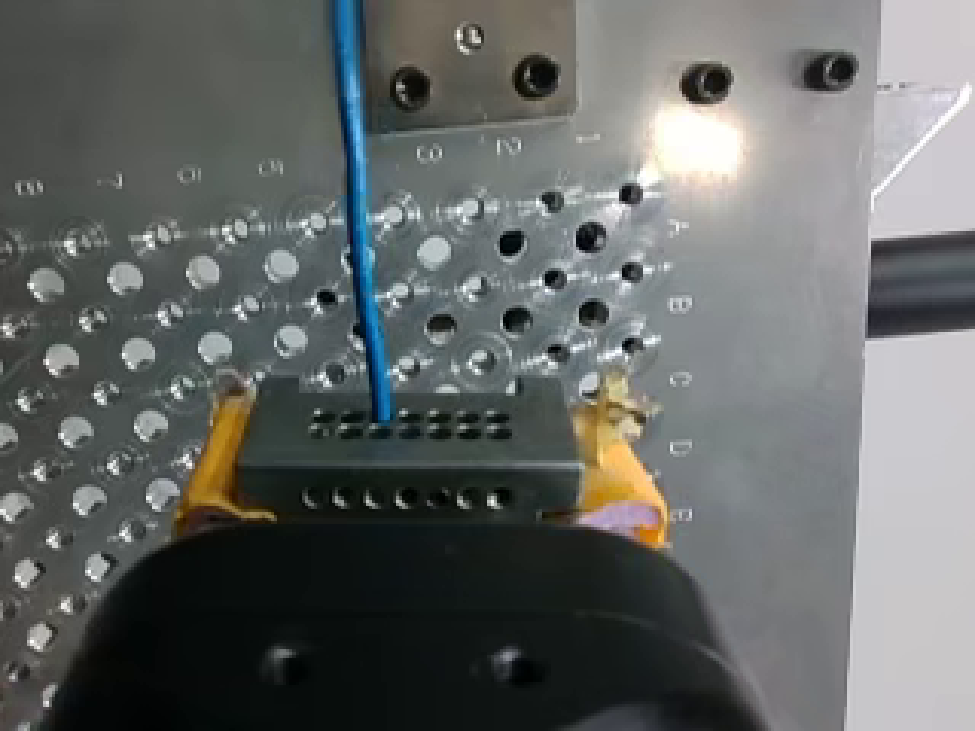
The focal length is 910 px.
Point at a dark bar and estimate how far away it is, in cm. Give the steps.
Position in the image: (967, 281)
Edges: (956, 232), (965, 326)
Apparent size = sqrt((965 - 956)**2 + (326 - 232)**2) = 94 px
True size ~ 2.9 cm
Depth = focal length * true size / apparent size = 910 * 2.9 / 94 = 28.1 cm
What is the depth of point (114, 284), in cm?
24.1
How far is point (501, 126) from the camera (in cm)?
23.7
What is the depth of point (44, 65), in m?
0.225
